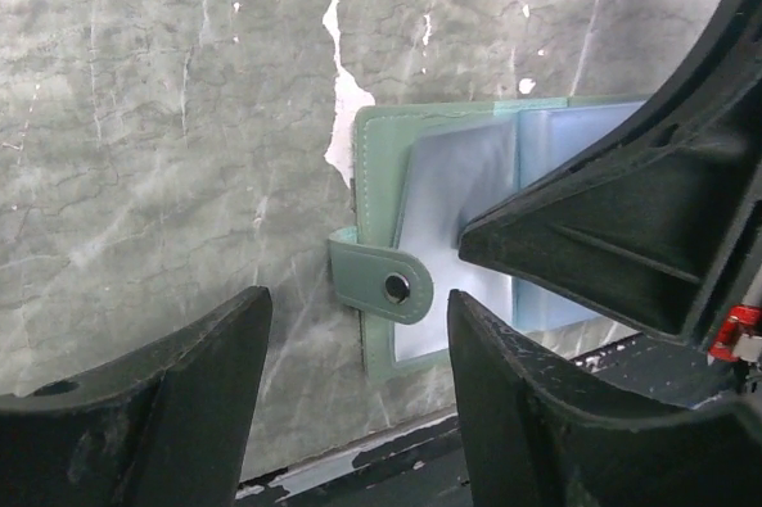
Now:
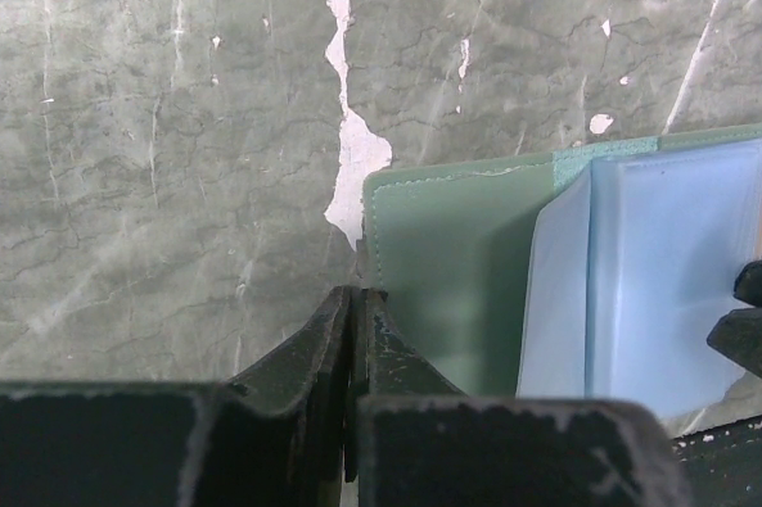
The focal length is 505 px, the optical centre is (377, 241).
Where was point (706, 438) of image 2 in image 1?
[619, 347]
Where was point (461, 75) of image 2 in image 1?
[425, 43]
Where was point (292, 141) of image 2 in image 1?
[298, 93]
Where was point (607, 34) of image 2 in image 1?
[526, 15]
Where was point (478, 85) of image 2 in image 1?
[438, 51]
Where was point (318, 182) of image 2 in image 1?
[318, 129]
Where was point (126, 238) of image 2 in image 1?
[160, 175]
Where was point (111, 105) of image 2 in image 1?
[148, 57]
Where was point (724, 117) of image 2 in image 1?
[610, 84]
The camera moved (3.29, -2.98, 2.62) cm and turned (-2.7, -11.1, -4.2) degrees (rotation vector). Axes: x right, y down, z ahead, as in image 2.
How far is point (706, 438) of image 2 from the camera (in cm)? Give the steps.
In image 1: (619, 347)
Lens distortion: small
With the camera's turn undone = (619, 347) rotated by (2.7, 11.1, 4.2) degrees = (741, 357)
Shift in y = 357 - 438 = -81 px
Pixels from centre = 357 - 241 = 116 px
Depth = (focal length · move down - pixels from centre · move ahead) / shift = (505 · (-2.98) - 116 · 2.62) / (-81) = (-1504.9 - 303.92) / (-81) = -1808.82 / (-81) = 22.3 cm
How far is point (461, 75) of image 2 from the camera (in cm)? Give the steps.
In image 1: (425, 43)
Lens distortion: small
With the camera's turn undone = (425, 43) rotated by (2.7, 11.1, 4.2) degrees = (545, 14)
Shift in x = 545 - 461 = 84 px
Pixels from centre = 545 - 377 = 168 px
Depth = (focal length · move right - pixels from centre · move ahead) / shift = (505 · 3.29 - 168 · 2.62) / 84 = (1661.45 - 440.16) / 84 = 1221.29 / 84 = 14.5 cm
